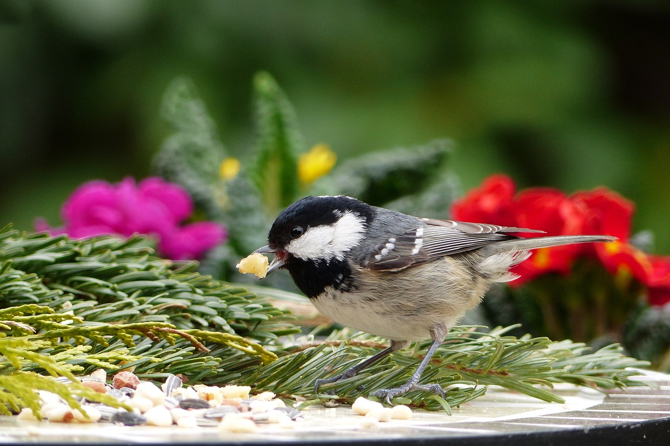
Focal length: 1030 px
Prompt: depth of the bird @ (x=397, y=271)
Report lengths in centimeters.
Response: 30 centimeters.

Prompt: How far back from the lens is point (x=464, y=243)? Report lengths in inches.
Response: 12 inches.

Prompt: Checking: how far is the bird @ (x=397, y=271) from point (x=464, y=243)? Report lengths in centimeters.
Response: 3 centimeters.

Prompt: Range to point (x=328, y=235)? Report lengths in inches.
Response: 12 inches.

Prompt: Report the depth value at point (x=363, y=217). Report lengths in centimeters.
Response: 31 centimeters.

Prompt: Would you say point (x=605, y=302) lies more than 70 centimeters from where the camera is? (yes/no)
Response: No.

